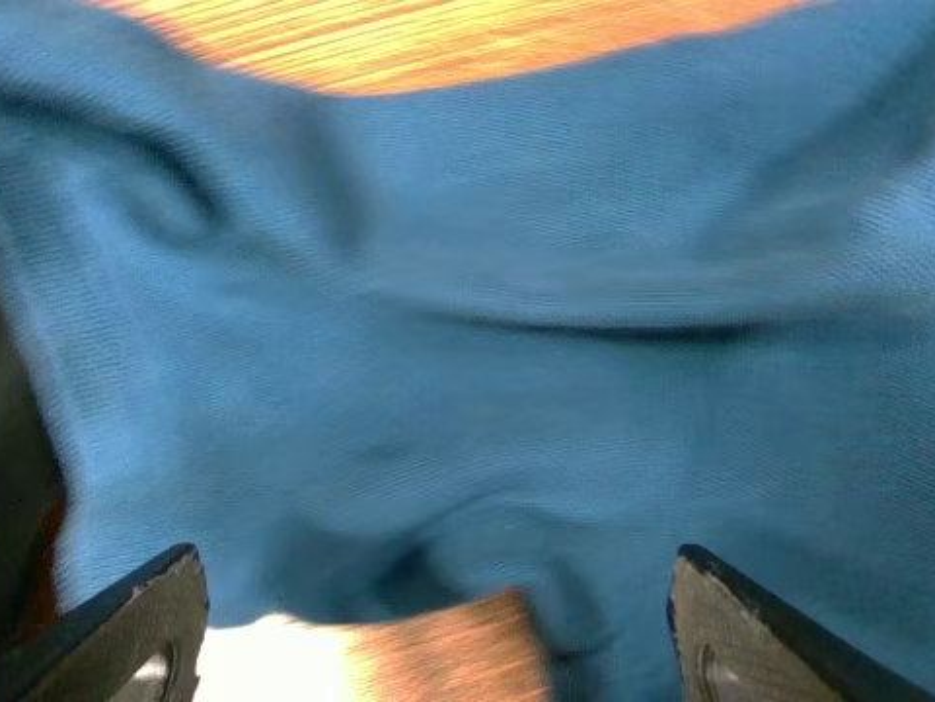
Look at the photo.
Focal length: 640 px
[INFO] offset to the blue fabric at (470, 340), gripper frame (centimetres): 0.7 to the right; 0.8 up; 6.7 forward
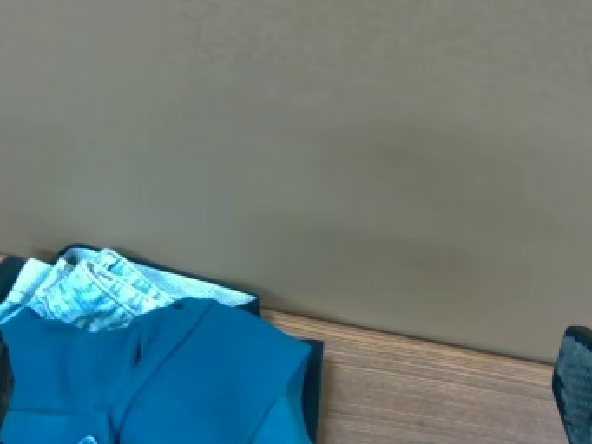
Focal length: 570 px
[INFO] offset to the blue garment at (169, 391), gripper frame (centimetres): 6.7 to the left; 19.3 down; 16.0 forward
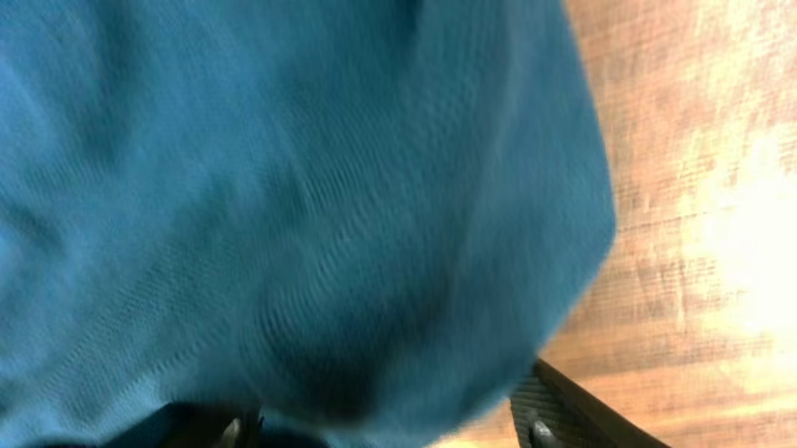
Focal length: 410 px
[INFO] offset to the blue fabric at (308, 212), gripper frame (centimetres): 1.8 to the left; 3.8 up; 0.6 forward
